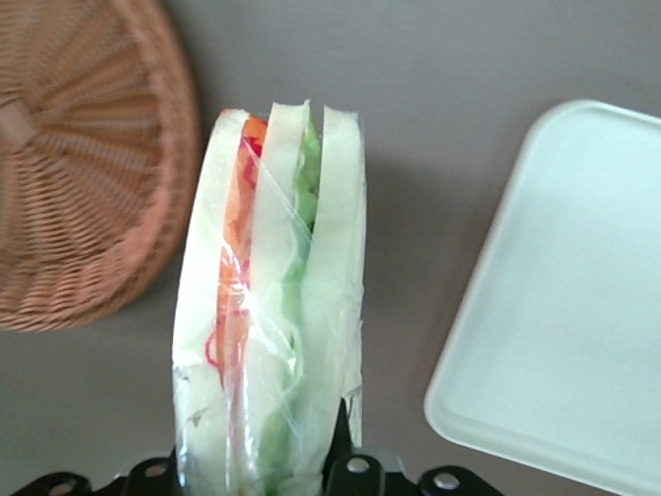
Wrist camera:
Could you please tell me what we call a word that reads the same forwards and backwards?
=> A palindrome
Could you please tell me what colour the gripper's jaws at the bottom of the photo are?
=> The gripper's jaws are black.
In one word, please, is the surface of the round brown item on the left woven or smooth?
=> Woven
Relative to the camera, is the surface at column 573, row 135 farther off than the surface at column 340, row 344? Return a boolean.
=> true
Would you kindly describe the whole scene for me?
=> A sandwich in clear wrapping is at the gripper in the middle of the view, above a plain grey surface. A round basket is on the left, and a pale rectangular tray with rounded corners is on the right.
